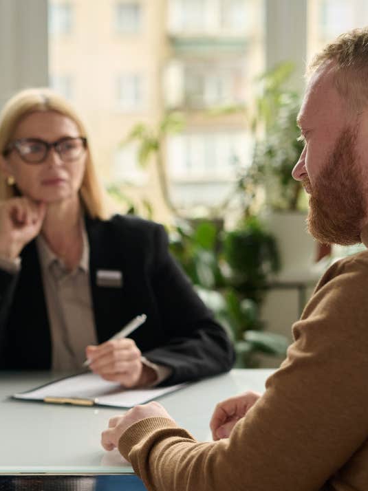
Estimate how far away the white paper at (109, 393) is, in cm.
194.3
